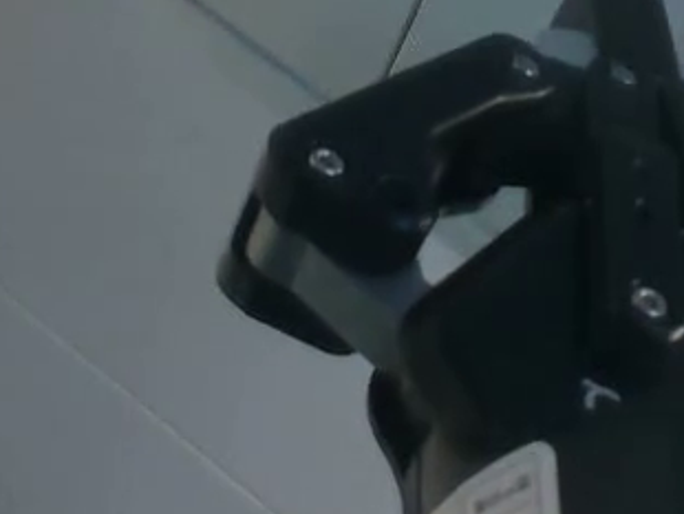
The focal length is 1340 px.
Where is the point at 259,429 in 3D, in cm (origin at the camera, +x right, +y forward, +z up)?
(-7.9, 130.6, -16.6)

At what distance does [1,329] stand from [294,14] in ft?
3.363

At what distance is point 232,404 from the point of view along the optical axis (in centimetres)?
131.2

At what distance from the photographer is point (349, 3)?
0.394 meters

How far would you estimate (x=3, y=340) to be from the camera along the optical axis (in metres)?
1.372

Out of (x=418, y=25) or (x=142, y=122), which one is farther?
(x=142, y=122)

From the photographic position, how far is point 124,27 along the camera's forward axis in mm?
1314

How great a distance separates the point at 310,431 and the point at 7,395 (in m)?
0.314

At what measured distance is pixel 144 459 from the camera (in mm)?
1339

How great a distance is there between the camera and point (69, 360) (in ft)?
4.442

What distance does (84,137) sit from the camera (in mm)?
1334

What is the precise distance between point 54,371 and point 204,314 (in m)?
0.168

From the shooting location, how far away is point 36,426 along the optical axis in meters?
1.368

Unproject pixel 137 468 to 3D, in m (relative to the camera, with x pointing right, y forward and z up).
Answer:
(-0.199, 1.342, -0.207)

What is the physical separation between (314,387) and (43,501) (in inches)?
12.06

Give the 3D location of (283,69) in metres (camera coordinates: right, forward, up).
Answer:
(-0.019, 0.430, 0.060)

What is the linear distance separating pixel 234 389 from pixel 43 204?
267 millimetres

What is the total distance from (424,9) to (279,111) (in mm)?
83

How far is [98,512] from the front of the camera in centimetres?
135.6
